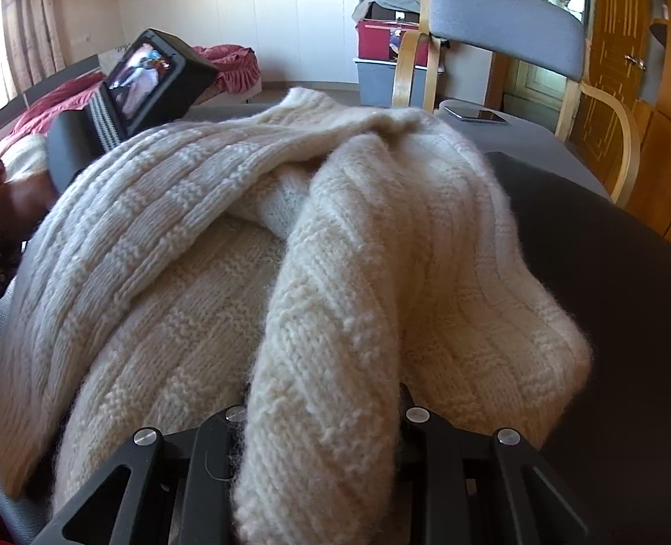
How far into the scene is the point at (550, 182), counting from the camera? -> Its depth is about 10.0 inches.
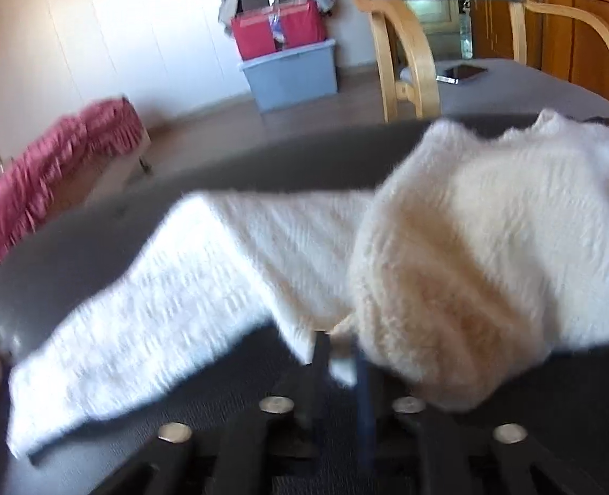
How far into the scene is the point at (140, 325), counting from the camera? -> Its depth is about 7.0 inches.
